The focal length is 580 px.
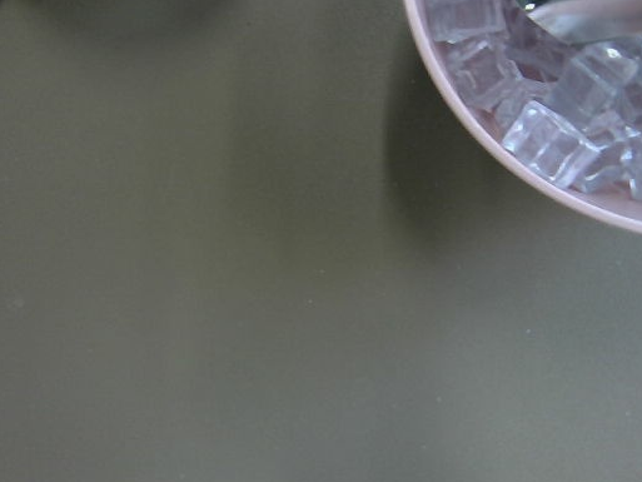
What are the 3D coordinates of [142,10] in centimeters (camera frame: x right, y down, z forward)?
(-9.4, -12.1, 30.2)

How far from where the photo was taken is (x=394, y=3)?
281mm

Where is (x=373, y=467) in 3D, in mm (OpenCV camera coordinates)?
(26, 113, 292)

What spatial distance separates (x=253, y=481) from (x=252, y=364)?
5.9cm

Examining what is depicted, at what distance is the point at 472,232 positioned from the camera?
280 millimetres

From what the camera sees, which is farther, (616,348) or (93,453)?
(93,453)

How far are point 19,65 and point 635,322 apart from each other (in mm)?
341

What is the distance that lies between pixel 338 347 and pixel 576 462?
12.5 centimetres

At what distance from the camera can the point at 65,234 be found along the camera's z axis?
1.029ft

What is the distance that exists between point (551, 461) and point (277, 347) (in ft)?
0.470

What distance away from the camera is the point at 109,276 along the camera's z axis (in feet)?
1.019

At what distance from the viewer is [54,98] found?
1.023 feet

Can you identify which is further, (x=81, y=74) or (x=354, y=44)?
(x=81, y=74)

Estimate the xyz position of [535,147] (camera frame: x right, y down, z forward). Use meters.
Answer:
(0.079, -0.035, 0.209)

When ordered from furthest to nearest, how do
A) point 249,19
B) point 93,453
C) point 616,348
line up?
point 93,453 → point 249,19 → point 616,348

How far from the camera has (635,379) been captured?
270 millimetres

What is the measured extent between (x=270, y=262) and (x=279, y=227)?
0.061ft

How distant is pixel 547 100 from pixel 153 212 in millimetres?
199

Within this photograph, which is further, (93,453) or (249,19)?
(93,453)

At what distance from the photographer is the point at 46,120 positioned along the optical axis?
313 mm

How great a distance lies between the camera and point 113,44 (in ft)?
1.002

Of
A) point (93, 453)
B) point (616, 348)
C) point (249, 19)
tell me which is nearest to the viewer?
point (616, 348)

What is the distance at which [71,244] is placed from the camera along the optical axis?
0.313m
